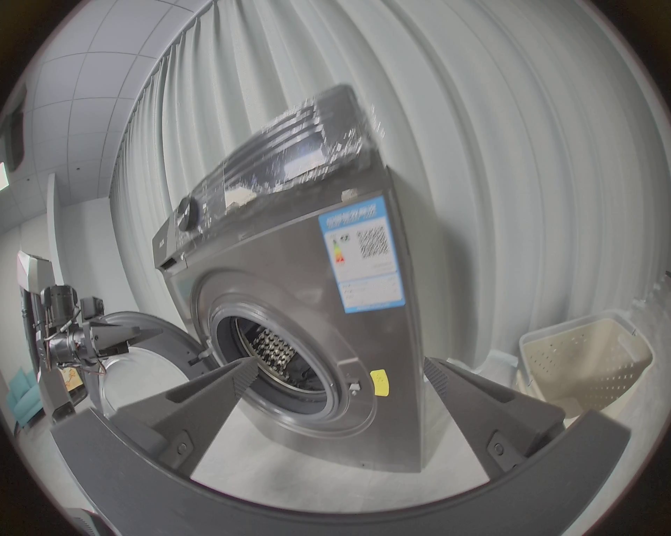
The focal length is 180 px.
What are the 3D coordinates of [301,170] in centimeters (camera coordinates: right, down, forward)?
(-3.3, -9.4, 16.1)

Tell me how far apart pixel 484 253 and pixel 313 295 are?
0.575 meters

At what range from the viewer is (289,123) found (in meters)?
0.159

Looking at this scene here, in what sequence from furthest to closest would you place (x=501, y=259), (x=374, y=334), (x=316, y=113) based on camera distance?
(x=501, y=259)
(x=374, y=334)
(x=316, y=113)

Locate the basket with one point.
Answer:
(587, 356)

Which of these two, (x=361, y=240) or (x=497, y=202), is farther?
(x=497, y=202)

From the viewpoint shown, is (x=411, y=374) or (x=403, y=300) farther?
(x=411, y=374)

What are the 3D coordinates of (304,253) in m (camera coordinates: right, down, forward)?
(-0.035, -0.016, 0.198)

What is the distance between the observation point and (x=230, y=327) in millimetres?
397

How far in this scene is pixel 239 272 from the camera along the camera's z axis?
0.252 metres

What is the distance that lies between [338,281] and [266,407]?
0.462 meters

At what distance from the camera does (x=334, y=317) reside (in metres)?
0.215

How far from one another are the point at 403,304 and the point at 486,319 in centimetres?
62.8

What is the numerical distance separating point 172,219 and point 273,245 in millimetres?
284

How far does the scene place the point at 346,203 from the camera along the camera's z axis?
16.6 cm

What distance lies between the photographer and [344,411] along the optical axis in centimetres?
28.5

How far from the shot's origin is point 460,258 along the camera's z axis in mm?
533

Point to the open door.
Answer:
(139,356)

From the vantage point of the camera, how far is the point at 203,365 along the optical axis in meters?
0.365
